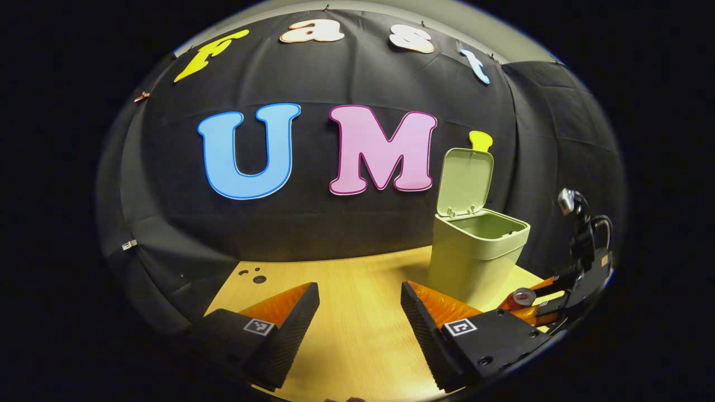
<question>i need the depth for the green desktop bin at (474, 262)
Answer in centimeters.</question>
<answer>about 28.5cm</answer>
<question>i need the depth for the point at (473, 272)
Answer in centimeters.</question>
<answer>about 28.9cm</answer>
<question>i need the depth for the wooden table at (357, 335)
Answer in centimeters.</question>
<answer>about 33.1cm</answer>
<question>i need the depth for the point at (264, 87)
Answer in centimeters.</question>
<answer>about 35.6cm</answer>
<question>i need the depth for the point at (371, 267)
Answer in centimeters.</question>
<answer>about 64.0cm</answer>
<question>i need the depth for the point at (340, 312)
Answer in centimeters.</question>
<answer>about 41.6cm</answer>
